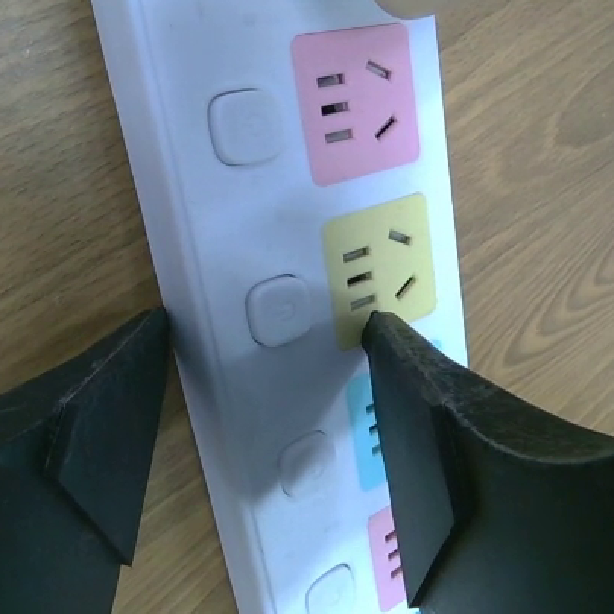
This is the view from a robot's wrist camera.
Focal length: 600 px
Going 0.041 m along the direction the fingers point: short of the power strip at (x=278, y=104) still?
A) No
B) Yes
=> A
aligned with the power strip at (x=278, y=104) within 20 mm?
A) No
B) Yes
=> A
